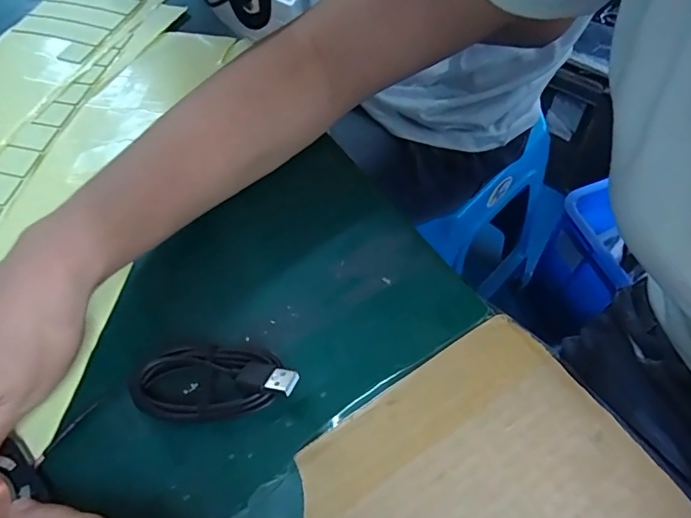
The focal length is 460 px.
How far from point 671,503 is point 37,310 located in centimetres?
29.8

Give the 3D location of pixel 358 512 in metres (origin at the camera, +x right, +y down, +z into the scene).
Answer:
(0.006, 0.114, 0.209)

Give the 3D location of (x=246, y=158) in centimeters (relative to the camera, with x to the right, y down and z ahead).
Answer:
(-5.9, -6.0, 27.7)

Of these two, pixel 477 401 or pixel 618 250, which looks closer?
pixel 477 401

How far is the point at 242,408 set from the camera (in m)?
0.22

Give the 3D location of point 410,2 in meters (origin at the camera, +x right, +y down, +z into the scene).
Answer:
(0.034, -0.136, 0.246)

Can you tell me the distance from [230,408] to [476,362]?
12.5cm

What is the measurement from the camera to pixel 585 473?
0.21 metres

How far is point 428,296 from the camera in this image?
0.855 ft

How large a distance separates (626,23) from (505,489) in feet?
0.68

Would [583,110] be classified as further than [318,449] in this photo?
Yes

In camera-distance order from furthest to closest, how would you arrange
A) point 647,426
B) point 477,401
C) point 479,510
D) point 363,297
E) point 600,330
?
point 600,330 → point 647,426 → point 363,297 → point 477,401 → point 479,510

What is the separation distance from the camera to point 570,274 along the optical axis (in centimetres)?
80.8

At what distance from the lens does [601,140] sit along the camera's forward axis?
3.405ft

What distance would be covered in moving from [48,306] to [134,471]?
0.290 feet

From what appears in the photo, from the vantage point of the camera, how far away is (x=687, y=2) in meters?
0.17

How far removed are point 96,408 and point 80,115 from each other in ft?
0.75

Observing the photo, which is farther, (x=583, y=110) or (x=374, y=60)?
(x=583, y=110)

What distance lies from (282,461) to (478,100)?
38.1cm

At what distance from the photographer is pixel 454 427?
22.5 centimetres

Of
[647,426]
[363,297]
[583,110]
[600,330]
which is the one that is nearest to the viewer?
[363,297]

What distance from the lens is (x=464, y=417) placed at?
0.23m

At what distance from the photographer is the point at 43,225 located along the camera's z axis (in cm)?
23.1
